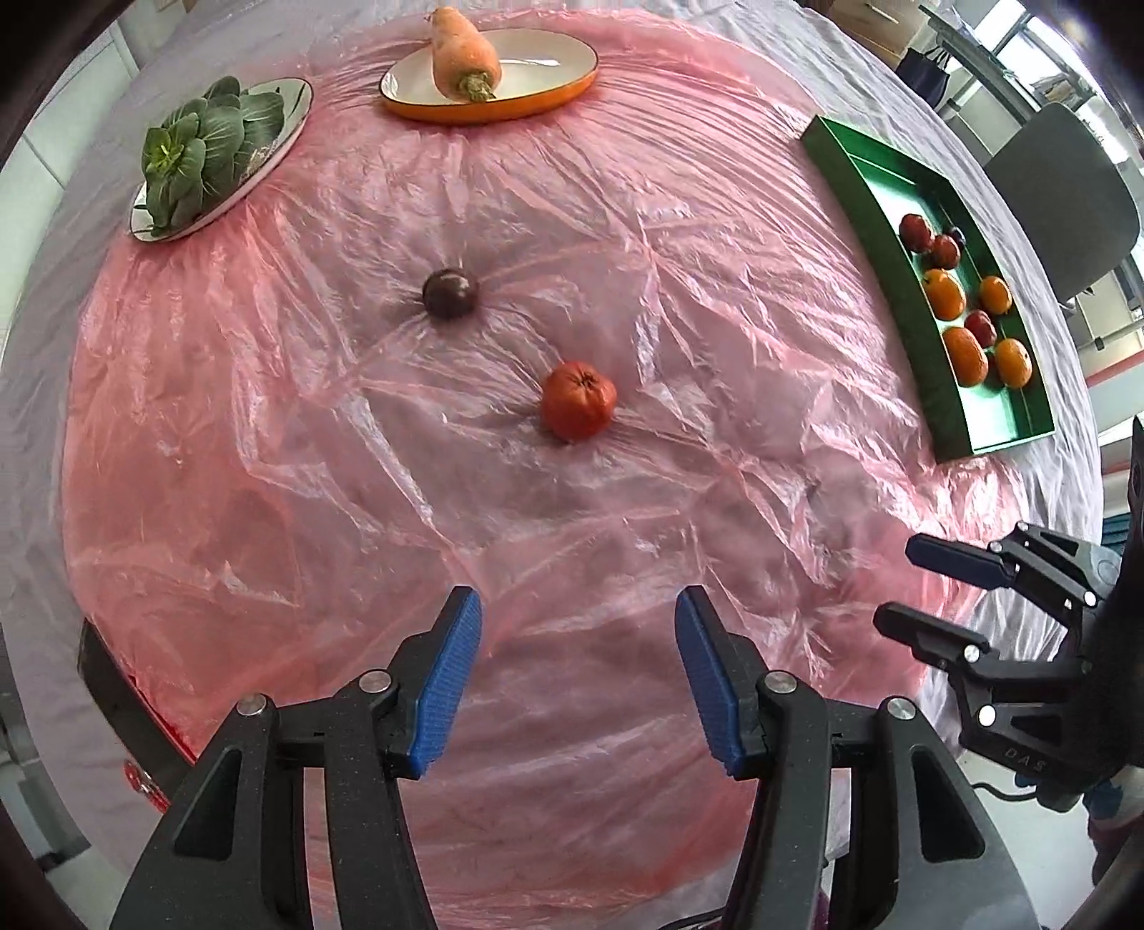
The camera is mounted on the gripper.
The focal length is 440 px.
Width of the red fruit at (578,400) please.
3.3 cm

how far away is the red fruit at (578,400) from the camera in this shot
17.5 cm

